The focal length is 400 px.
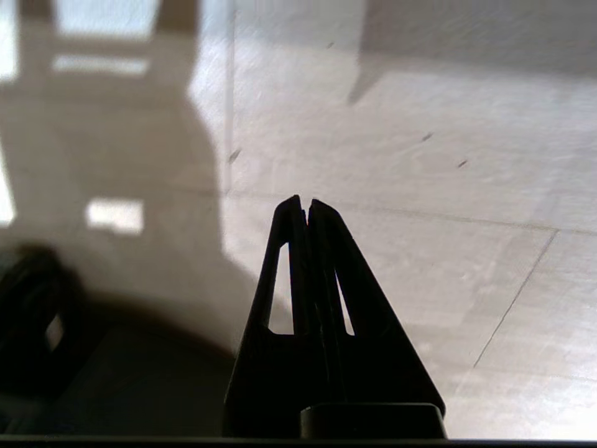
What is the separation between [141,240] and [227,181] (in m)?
0.112

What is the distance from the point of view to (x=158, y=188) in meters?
0.340

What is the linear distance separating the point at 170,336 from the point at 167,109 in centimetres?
27.6

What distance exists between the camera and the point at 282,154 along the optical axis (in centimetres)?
31.9

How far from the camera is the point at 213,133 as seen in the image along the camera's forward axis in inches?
12.16

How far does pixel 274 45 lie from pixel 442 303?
294 millimetres

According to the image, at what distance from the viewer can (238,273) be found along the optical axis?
15.76 inches

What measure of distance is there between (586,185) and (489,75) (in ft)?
0.423

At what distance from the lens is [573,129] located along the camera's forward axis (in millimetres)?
300

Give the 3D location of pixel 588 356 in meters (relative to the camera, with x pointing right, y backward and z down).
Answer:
(0.316, -0.456, 0.145)

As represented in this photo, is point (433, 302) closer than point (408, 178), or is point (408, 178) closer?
point (408, 178)

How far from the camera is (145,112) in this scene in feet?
0.983

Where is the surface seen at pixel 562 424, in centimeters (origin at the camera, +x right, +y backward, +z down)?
(34.4, -54.3, 26.2)

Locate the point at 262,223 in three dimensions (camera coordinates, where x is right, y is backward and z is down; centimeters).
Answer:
(-3.3, -36.0, -0.1)

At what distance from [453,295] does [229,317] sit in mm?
234

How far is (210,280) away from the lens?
0.405m

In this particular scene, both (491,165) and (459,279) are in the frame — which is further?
(459,279)

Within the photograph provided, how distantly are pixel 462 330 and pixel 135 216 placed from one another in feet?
1.163

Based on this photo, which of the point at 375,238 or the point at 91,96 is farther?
the point at 375,238

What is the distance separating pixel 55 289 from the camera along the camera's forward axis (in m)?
0.394

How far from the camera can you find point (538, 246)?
0.365 metres
